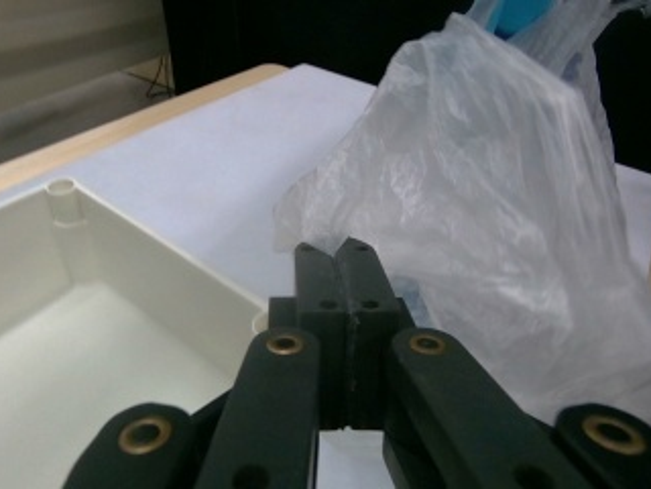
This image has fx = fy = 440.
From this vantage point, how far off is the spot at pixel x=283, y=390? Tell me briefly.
The spot at pixel x=283, y=390 sits 0.061m from the camera.
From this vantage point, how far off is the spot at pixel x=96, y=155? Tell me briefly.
The spot at pixel x=96, y=155 sits 0.436m from the camera.
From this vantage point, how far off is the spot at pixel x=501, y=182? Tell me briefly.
The spot at pixel x=501, y=182 sits 0.145m from the camera.
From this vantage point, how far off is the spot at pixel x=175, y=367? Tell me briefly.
The spot at pixel x=175, y=367 sits 0.269m from the camera.
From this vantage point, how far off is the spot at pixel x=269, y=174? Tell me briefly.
The spot at pixel x=269, y=174 sits 0.447m from the camera.
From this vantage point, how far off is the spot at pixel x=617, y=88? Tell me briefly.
The spot at pixel x=617, y=88 sits 1.140m from the camera.
